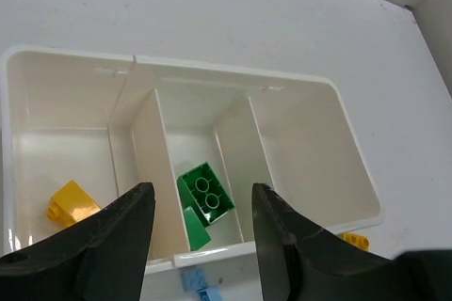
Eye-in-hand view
Input: right or left: gripper position relative to the white rectangular plastic tray near (110, 122) in the photo?
Output: right
Input: which way from the jaws is the yellow brick near (71, 204) in the image, right or left?
Output: left
Input: To reach the white rectangular plastic tray near (110, 122), which vertical direction in the picture must the yellow brick near (71, 204) travel?
Output: up
